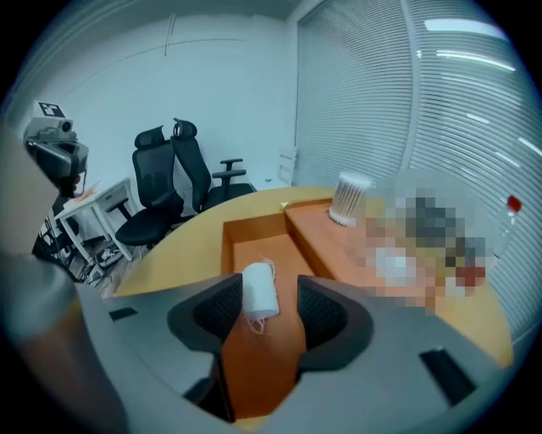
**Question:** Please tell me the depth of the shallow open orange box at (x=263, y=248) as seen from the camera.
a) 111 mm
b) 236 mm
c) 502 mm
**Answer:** b)

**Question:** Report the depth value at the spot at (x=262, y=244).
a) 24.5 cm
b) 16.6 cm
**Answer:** a)

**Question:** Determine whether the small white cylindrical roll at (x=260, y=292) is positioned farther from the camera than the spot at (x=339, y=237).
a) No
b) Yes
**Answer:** a)

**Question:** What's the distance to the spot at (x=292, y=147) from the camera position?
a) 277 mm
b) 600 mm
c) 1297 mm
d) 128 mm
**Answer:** c)

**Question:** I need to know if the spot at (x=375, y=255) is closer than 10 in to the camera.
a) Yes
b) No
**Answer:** a)

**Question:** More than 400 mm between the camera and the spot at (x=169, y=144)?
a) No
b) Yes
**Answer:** b)

